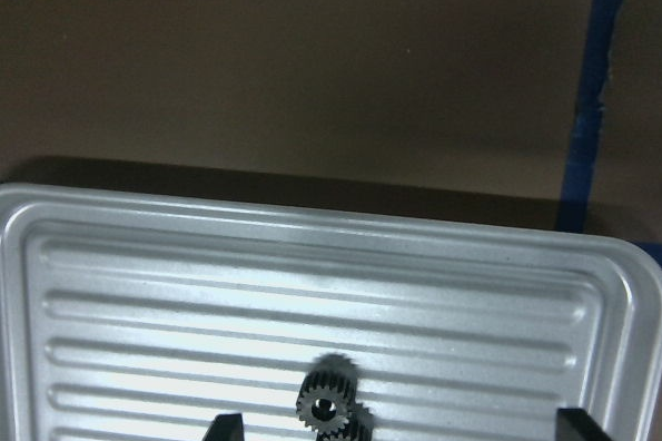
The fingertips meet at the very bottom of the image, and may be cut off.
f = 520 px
Operator: Distance of the gear at (325, 401) from the lens? (in mm)
Robot: ~200 mm
Operator: Which side of the fingers is the gear at (325, 401) on, and how far over? (in mm)
Robot: left: 25 mm
